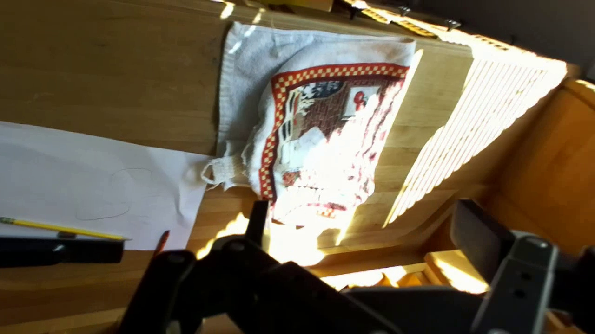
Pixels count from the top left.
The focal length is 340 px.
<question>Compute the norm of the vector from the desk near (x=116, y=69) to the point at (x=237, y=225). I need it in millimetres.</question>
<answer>My estimate is 338mm.</answer>
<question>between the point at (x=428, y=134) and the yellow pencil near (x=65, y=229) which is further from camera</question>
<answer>The more distant is the point at (x=428, y=134).</answer>
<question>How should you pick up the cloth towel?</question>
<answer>Pinch a fold and lift gently.</answer>
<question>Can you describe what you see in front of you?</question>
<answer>I see a sunlit wooden surface with a patterned cloth towel, a sheet of white paper, a yellow pencil and a few other items, with my black gripper at the bottom of the view.</answer>
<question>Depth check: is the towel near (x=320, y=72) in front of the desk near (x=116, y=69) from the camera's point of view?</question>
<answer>no</answer>
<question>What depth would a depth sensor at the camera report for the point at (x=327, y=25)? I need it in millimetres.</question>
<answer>Close to 471mm.</answer>
